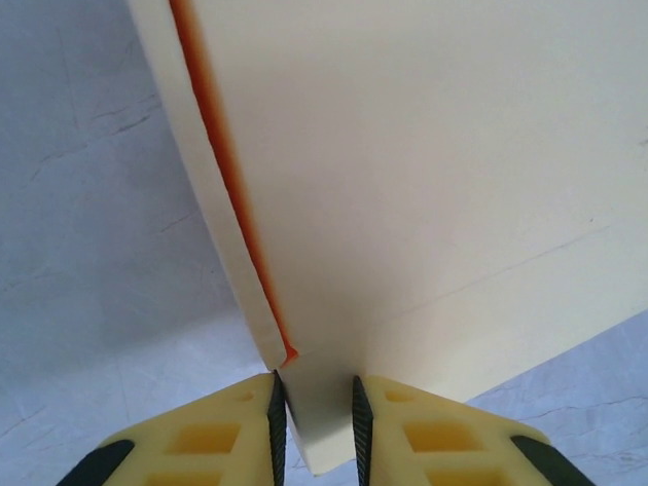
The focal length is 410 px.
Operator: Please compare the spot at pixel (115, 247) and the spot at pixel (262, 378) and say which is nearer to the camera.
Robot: The spot at pixel (262, 378)
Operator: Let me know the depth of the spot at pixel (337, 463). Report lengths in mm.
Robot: 102 mm
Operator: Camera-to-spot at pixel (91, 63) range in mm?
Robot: 97 mm
